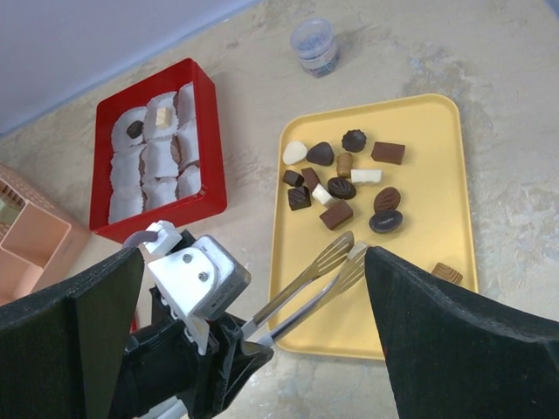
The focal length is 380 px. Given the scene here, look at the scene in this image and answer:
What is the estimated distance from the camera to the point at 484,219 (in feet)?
1.341

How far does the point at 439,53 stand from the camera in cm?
49.7

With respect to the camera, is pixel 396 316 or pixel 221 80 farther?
pixel 221 80

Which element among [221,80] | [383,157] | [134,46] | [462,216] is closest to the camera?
[462,216]

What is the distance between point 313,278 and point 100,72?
659 mm

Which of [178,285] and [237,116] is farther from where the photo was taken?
[237,116]

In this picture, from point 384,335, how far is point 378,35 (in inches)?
20.24

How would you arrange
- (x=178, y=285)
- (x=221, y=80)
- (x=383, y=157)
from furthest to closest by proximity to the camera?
(x=221, y=80), (x=383, y=157), (x=178, y=285)

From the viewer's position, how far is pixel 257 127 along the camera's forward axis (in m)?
0.565

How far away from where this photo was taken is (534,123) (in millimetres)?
425

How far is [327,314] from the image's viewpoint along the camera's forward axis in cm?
43.1

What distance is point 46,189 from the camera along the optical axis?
0.708 metres

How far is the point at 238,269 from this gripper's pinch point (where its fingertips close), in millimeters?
90

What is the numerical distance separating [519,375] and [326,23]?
1.721 ft

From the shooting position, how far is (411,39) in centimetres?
52.0

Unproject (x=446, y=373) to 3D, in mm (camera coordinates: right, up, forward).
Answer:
(38, -38, 88)

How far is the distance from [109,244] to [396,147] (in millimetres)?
453

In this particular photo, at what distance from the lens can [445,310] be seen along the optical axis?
0.089 metres

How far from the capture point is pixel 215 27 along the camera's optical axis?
684mm

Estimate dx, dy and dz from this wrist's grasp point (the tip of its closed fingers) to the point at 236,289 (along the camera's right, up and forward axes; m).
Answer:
(-0.017, -0.033, 0.091)

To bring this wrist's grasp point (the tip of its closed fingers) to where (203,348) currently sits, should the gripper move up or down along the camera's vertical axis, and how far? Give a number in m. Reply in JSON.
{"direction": "down", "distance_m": 0.077}

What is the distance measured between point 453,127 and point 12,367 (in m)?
0.476

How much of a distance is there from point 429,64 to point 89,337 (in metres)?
0.516

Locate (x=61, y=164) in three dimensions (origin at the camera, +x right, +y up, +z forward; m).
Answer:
(-0.428, 0.088, 0.717)

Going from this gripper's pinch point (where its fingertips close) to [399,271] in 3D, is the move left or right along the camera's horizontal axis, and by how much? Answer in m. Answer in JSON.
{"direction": "right", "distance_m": 0.047}

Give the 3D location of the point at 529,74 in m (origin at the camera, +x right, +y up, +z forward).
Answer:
(0.283, 0.153, 0.446)
